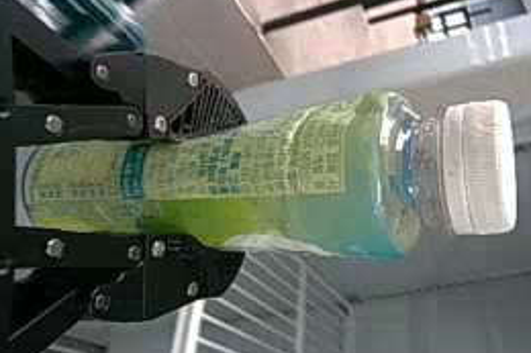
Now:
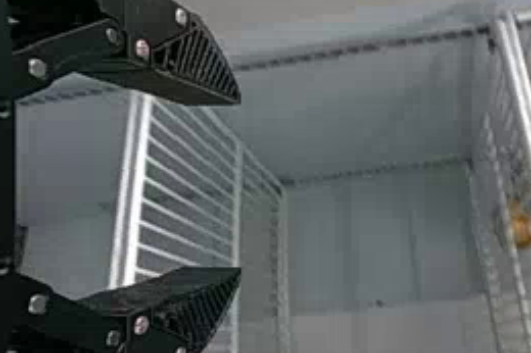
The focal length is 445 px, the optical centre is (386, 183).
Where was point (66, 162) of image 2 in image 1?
hidden
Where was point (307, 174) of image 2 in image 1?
[375, 292]
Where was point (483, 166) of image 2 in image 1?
out of view
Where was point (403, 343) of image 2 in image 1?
out of view
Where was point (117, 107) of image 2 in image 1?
hidden
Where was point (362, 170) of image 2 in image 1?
[433, 286]
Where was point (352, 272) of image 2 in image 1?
out of view
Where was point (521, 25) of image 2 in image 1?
out of view
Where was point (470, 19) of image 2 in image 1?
out of view
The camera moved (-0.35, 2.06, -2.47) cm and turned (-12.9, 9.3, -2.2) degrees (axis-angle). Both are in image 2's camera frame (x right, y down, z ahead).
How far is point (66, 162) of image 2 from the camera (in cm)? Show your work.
Same point in image 1: hidden, so can't triangulate
Estimated depth: about 53.2 cm
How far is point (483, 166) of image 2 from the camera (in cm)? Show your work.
Same point in image 1: out of view, so can't triangulate
Estimated depth: about 58.0 cm
